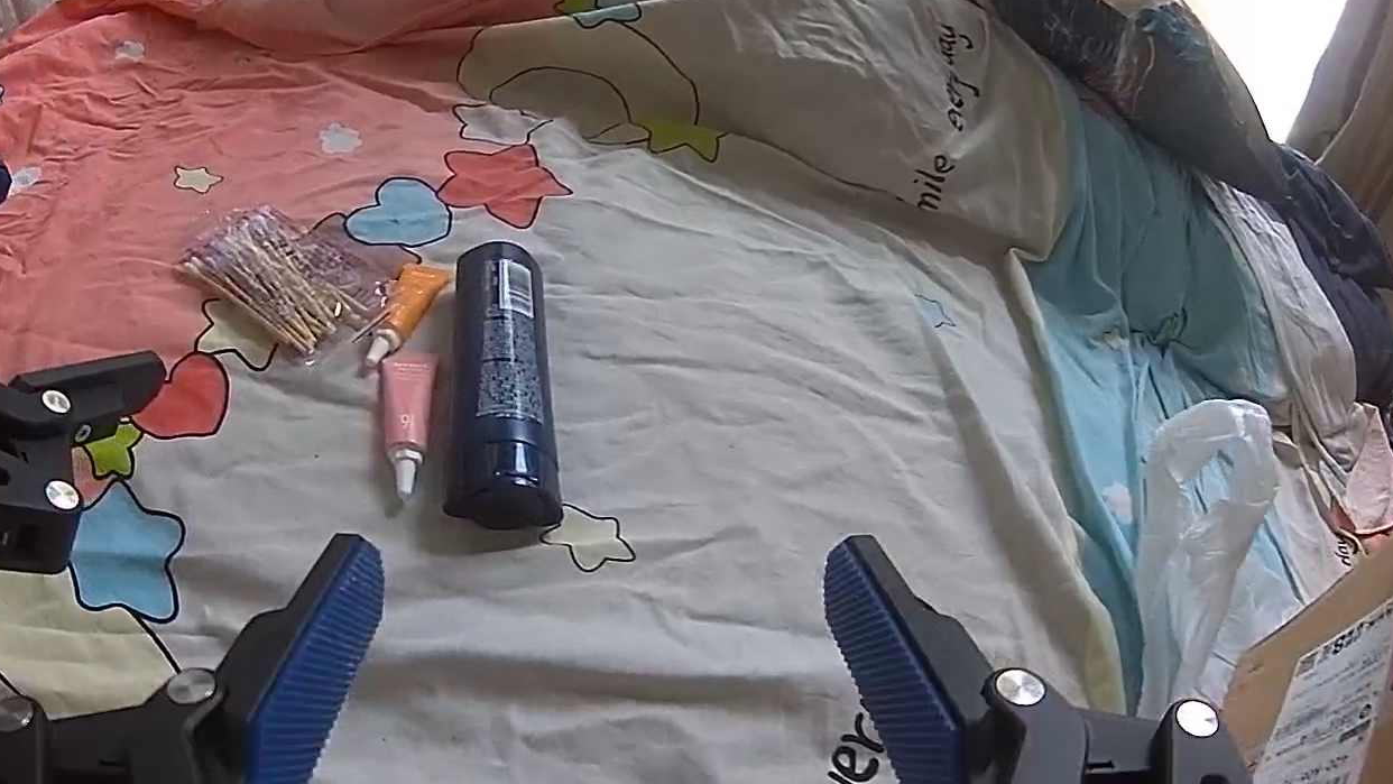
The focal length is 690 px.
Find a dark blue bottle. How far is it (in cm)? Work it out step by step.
Location: (503, 432)
Edge pixels: (454, 385), (549, 385)
Size in the image = 549 - 454 = 95 px
True size ≈ 3.6 cm
Depth = focal length * true size / size in the image = 690 * 3.6 / 95 = 26.1 cm
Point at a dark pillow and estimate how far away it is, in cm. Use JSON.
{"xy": [1082, 1], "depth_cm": 40.3}
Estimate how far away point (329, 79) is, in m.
0.437
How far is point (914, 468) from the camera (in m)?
0.301
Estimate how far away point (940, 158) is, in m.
0.426
